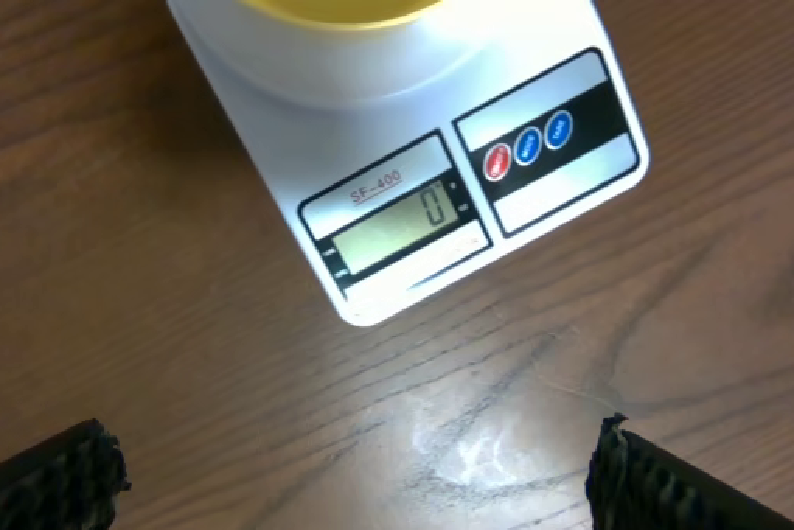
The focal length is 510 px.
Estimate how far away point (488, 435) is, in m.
0.245
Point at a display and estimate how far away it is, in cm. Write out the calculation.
Pixel: (423, 215)
Endpoints: (342, 256), (449, 200)
Apparent size = √((449 − 342)² + (256 − 200)²) = 121 px
Actual size ≈ 5.1 cm
Distance from the camera = focal length × actual size ÷ apparent size = 510 × 5.1 ÷ 121 = 21.5 cm
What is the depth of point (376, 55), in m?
0.185
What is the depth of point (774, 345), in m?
0.243
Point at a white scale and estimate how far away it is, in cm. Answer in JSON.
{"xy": [440, 132], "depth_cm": 20.6}
